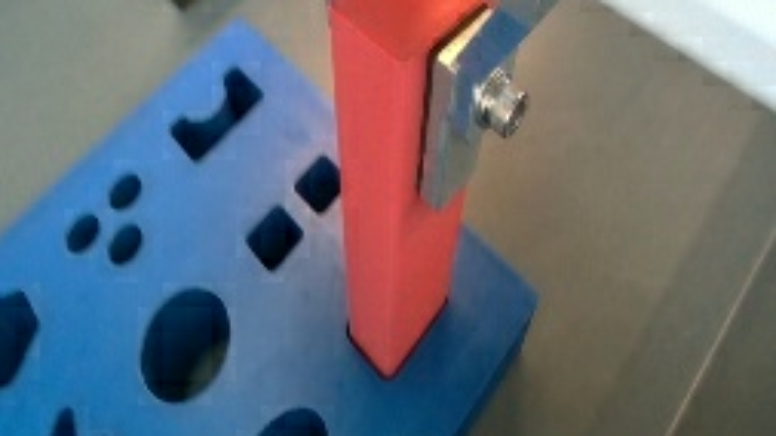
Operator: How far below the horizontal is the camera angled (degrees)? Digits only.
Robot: 57
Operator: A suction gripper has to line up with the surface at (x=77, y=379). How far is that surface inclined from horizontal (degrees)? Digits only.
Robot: 1
